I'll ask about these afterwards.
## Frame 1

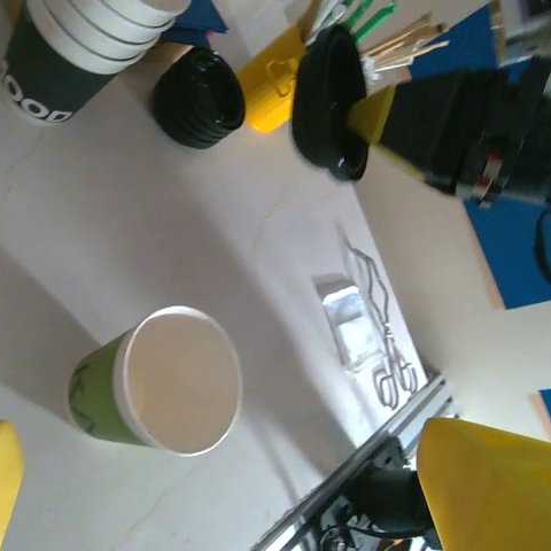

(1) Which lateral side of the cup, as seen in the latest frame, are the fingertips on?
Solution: Right
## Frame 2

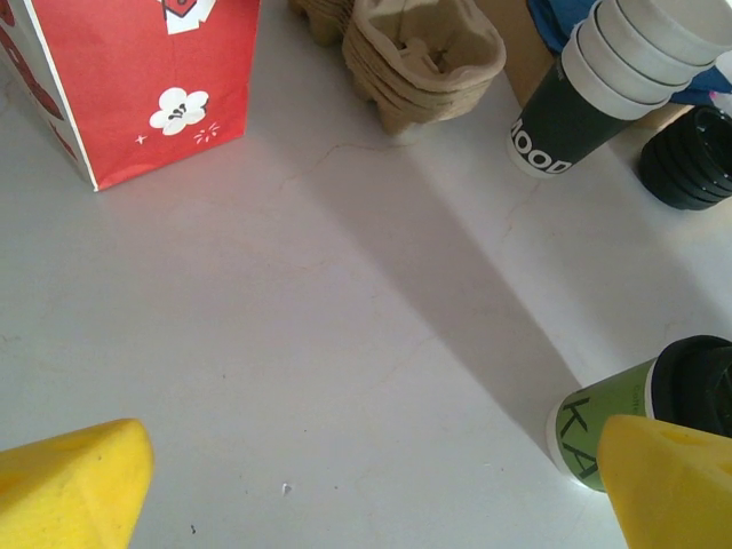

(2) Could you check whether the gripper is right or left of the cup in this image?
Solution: Left
